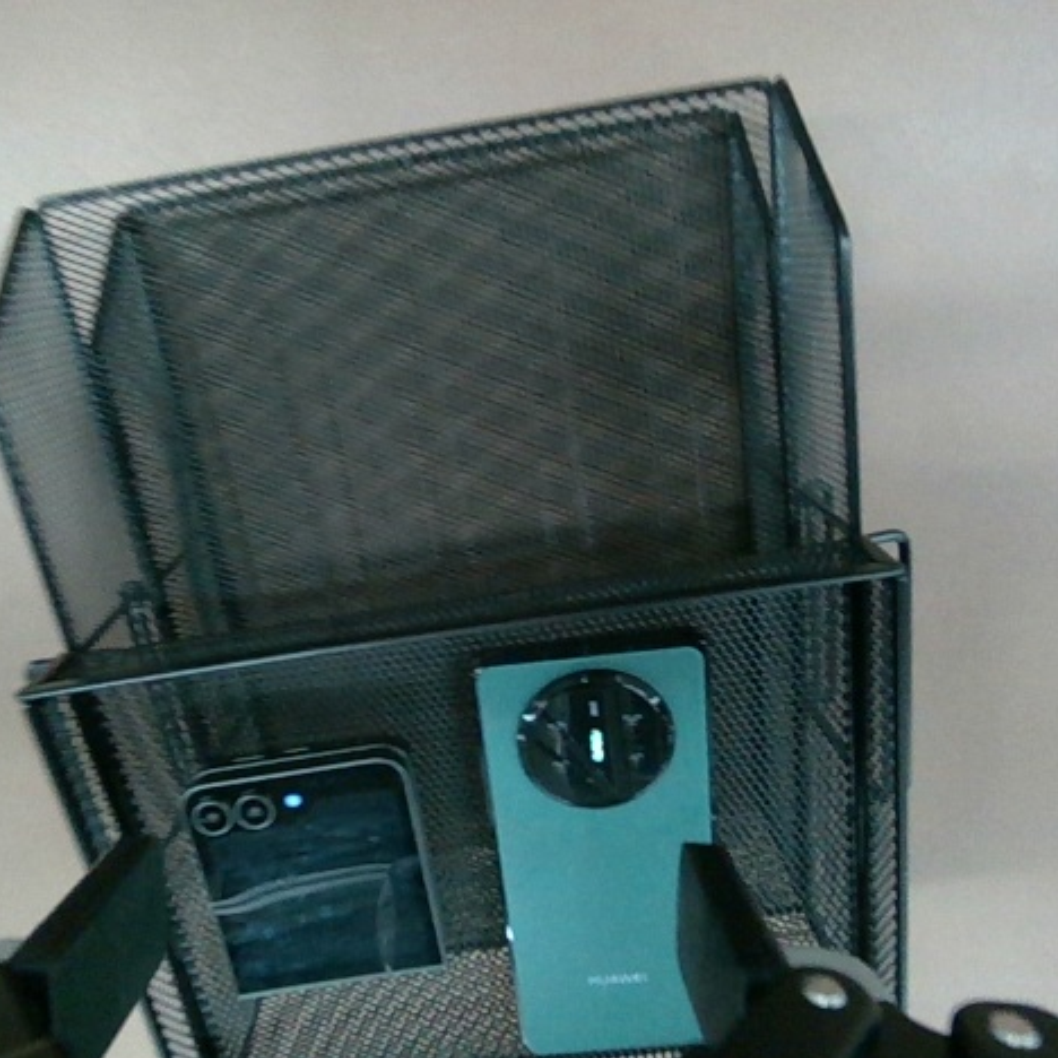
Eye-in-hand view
[request] 10 centimetres wide hole, the black phone at pixel (313, 873) pass or not
Reply YES or NO.
[reply] YES.
[request] Check which of the green phone at pixel (606, 873) and the basket is farther from the camera.
[reply] The basket.
